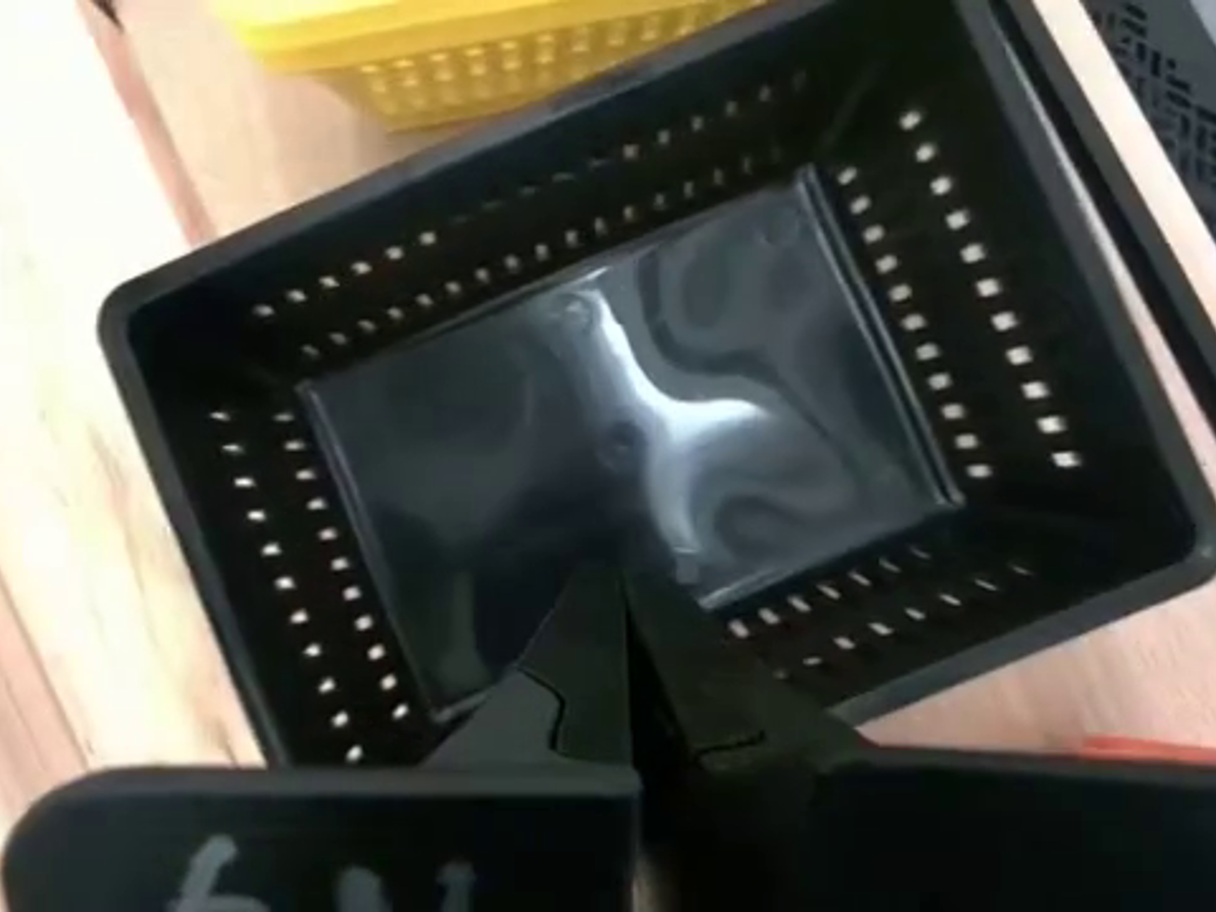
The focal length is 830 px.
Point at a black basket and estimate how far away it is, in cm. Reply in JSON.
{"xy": [1039, 452], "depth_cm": 17.3}
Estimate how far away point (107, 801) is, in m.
0.035
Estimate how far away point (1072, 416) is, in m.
0.161
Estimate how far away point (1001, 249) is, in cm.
16.3
